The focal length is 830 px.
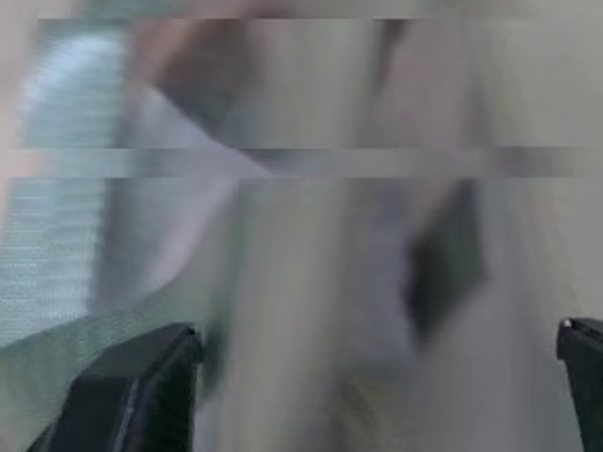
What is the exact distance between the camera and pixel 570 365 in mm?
99

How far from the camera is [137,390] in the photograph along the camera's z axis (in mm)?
74

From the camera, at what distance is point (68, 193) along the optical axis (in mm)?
131

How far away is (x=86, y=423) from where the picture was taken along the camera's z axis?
7.0 cm
